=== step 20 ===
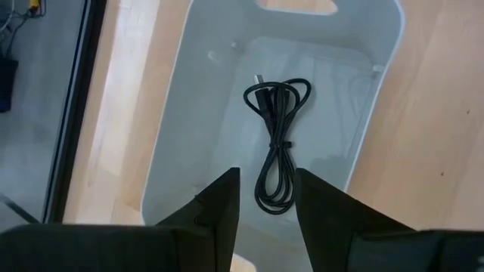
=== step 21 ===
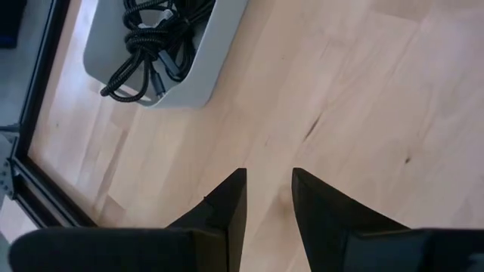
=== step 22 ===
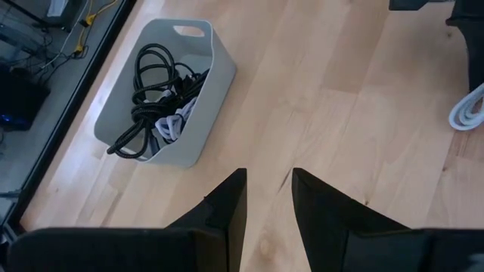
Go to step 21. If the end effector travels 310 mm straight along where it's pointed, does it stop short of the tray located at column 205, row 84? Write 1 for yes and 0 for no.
0
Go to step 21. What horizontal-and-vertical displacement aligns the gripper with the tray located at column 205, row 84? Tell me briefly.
Shift 54 mm left and 19 mm up.
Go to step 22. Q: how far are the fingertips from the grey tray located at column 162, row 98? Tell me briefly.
approx 276 mm
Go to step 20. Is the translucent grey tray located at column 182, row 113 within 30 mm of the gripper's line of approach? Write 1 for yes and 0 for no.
0
